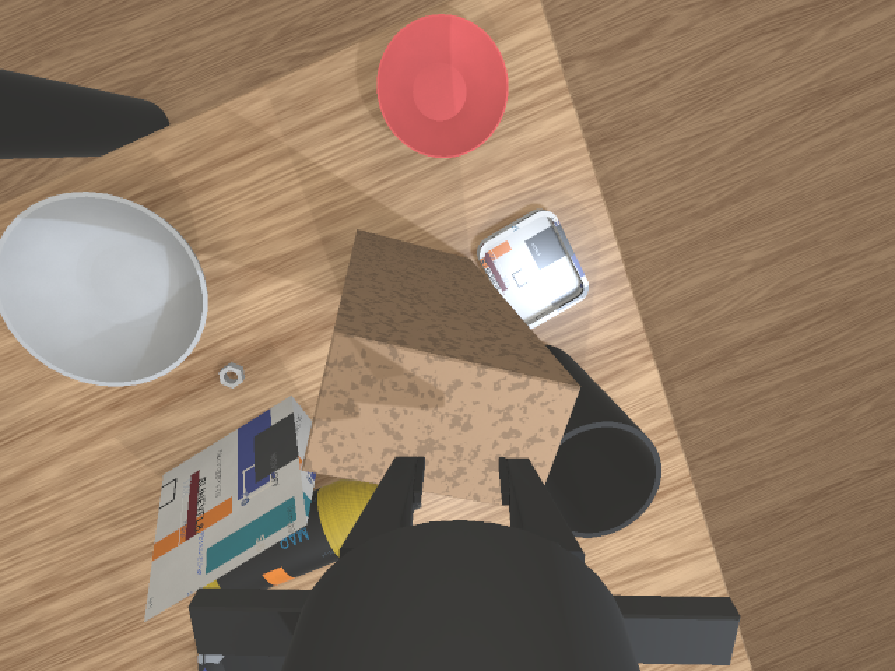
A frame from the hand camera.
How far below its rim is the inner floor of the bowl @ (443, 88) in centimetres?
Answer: 2.3
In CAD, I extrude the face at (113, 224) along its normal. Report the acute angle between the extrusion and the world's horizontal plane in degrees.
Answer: 50
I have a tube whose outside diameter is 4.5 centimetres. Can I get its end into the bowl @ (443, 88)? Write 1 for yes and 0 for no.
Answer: 1
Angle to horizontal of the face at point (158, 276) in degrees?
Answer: 0
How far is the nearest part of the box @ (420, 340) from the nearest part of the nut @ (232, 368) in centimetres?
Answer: 9.4
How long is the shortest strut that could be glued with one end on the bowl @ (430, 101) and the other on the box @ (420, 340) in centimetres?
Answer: 6.3
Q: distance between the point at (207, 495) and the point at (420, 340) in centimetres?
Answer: 29.6
